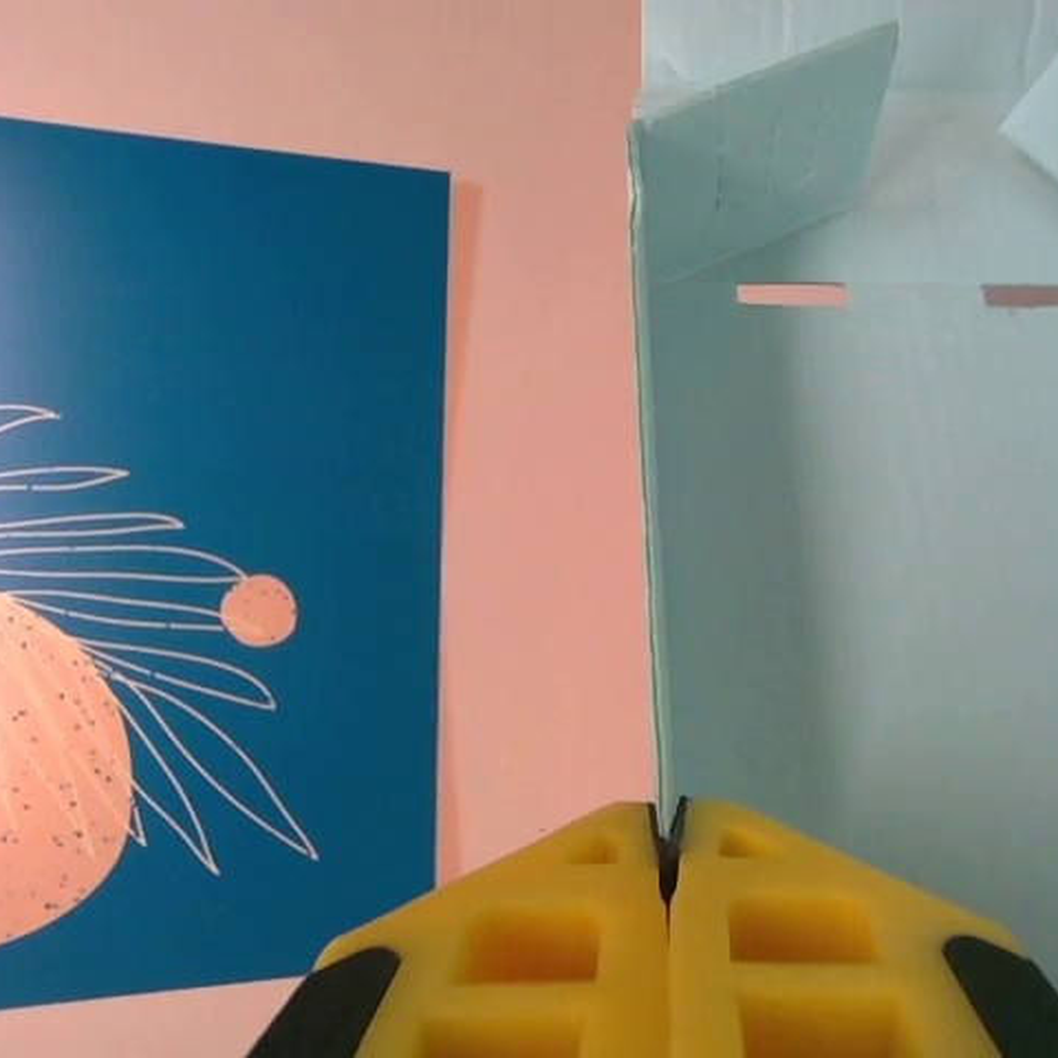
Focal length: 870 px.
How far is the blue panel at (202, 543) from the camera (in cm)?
43.3
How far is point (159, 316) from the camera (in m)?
0.42
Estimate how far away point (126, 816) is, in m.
0.42
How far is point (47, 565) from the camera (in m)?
0.41
